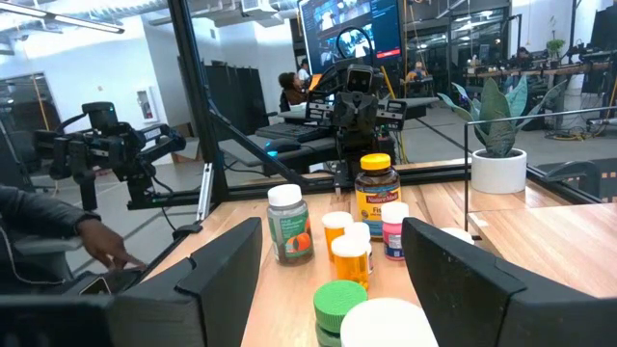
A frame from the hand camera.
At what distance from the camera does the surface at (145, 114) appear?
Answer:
approximately 4.44 m
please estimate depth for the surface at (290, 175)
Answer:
approximately 0.79 m
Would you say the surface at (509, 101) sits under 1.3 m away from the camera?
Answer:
yes
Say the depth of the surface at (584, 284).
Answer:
approximately 0.29 m
